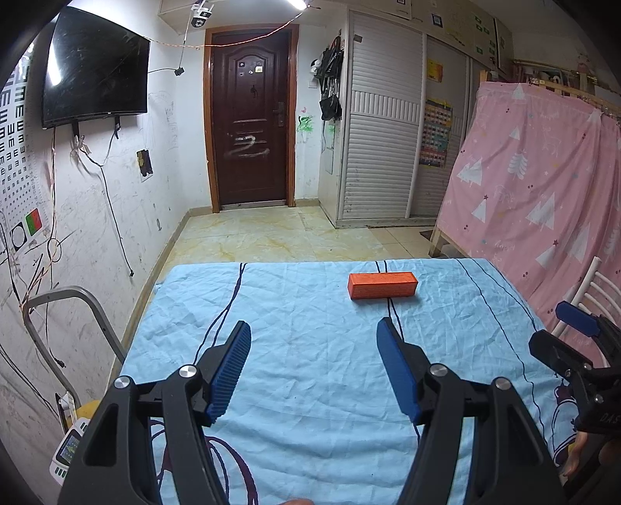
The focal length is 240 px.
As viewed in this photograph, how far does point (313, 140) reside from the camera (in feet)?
7.204

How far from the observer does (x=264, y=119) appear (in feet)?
6.657

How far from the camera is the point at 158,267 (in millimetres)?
1506

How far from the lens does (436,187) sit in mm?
2131

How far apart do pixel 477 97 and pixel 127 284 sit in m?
2.643

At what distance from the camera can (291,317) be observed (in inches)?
10.54

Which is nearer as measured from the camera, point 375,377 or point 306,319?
point 375,377

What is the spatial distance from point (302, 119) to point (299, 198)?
876mm

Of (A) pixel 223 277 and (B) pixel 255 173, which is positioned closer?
(A) pixel 223 277

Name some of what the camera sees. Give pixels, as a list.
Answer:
- TV screen (95,67)
- ceiling tube light (299,3)

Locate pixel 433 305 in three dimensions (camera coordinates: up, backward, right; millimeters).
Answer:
(-55, -289, 164)

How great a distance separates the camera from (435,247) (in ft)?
5.770

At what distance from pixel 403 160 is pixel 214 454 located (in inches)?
88.22

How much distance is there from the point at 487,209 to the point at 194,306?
1634mm

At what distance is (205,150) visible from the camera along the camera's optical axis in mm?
2016

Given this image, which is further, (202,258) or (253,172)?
(253,172)

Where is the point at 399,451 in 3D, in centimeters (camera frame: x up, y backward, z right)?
(-15.1, -14.0, 7.1)

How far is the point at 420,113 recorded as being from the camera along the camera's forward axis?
1633 millimetres
